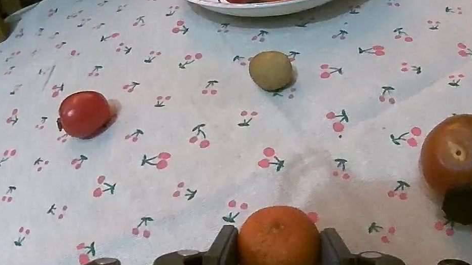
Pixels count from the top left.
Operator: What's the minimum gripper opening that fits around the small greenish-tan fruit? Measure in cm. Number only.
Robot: 2.6
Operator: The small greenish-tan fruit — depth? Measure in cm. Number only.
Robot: 22.4
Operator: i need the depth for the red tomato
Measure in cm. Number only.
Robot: 21.6
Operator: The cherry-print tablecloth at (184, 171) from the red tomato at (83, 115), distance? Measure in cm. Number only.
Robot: 7.9
